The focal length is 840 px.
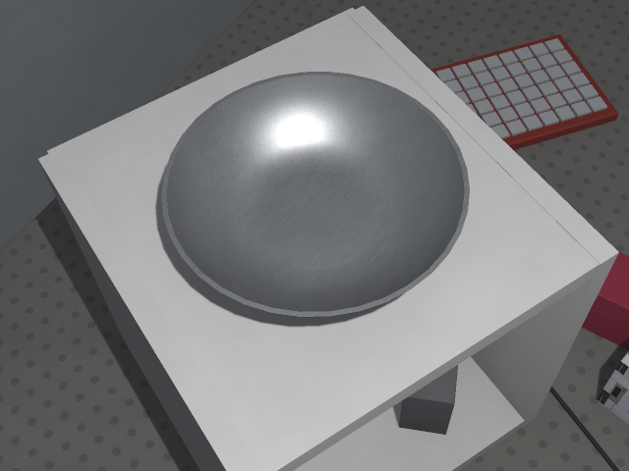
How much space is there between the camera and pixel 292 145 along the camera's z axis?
54.4 centimetres

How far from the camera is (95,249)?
0.513m

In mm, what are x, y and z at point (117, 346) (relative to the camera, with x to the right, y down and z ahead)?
(-180, 102, 768)

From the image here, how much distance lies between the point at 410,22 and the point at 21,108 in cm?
47.1

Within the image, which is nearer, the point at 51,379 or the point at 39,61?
the point at 51,379

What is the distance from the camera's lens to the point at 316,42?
0.609 metres

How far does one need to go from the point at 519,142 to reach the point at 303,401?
0.509 metres

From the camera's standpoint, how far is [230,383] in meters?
0.462

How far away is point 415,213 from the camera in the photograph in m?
0.508

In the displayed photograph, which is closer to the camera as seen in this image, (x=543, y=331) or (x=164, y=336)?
(x=164, y=336)

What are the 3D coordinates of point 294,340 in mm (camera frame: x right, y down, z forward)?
(-11, 59, 475)

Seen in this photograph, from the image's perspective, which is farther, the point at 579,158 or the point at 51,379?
the point at 579,158

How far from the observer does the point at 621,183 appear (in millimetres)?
857

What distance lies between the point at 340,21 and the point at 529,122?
33.6cm

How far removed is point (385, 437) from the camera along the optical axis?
0.698 m

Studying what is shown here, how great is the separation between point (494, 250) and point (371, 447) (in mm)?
258

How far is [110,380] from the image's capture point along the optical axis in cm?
75.0

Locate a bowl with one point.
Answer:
(315, 193)
